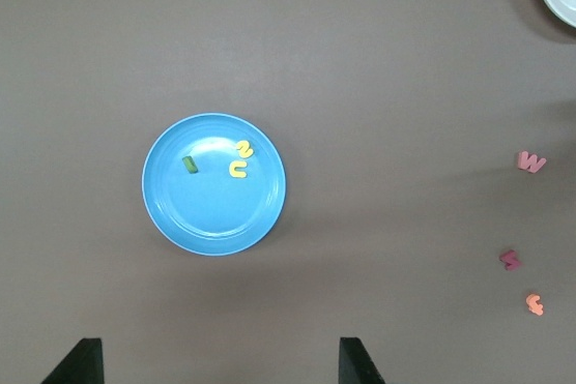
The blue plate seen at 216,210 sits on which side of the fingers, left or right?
Pretty sure it's left.
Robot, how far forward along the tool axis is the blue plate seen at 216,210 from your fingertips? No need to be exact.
41 centimetres more.
